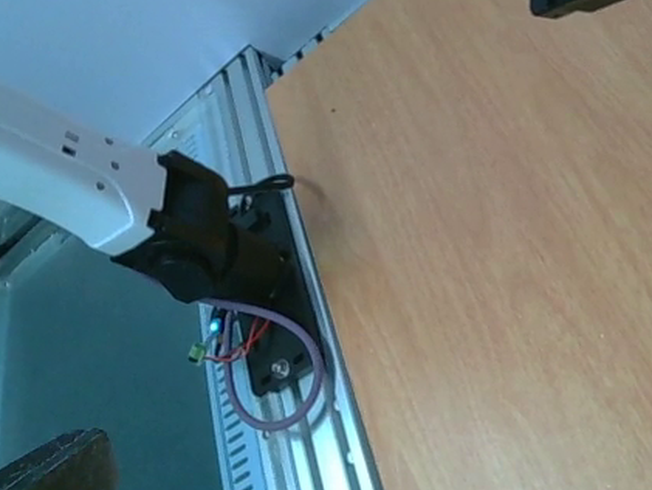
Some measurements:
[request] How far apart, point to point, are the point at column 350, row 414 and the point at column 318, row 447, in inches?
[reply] About 1.4 inches
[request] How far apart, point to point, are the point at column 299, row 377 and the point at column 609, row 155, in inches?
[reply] About 11.0 inches
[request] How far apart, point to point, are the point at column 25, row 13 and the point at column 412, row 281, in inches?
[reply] About 19.2 inches
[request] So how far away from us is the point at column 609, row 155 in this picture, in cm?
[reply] About 38.5 centimetres
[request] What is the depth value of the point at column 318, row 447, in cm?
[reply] About 44.9 centimetres
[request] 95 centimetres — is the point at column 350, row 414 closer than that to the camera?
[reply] Yes
